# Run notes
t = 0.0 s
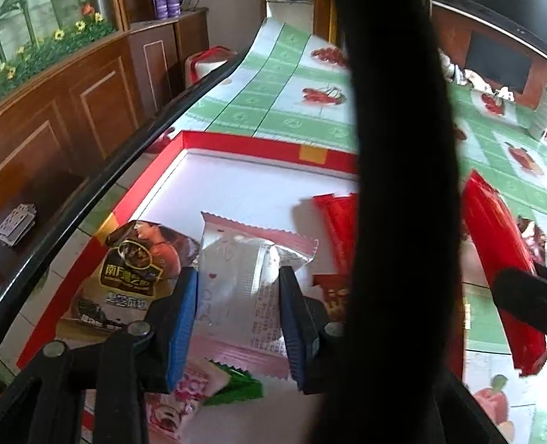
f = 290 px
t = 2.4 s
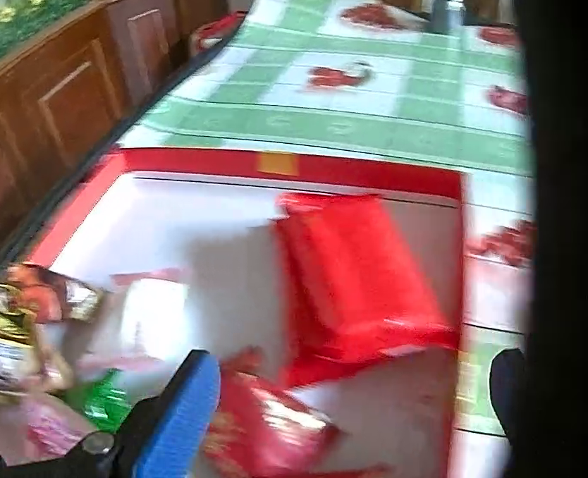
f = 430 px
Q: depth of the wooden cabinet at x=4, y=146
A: 874 mm
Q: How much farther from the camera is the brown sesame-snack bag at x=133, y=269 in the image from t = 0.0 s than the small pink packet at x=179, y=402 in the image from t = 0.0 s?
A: 25 mm
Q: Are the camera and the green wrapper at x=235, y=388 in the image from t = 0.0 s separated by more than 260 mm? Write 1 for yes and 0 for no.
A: 0
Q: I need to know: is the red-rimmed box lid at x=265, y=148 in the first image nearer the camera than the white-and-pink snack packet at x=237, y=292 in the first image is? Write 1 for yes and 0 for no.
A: 0
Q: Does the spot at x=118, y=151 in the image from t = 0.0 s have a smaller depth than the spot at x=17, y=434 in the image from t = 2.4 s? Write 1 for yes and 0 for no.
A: 0
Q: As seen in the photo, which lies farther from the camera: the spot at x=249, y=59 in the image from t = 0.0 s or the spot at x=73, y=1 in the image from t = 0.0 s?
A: the spot at x=73, y=1 in the image from t = 0.0 s
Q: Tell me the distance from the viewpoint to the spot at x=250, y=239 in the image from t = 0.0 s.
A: 121 mm
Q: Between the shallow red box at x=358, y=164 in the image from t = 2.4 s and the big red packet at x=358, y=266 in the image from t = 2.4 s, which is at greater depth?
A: the shallow red box
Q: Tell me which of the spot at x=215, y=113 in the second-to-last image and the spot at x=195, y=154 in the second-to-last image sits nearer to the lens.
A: the spot at x=195, y=154 in the second-to-last image
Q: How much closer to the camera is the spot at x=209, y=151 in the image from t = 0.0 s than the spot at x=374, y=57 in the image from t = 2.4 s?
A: 184 mm
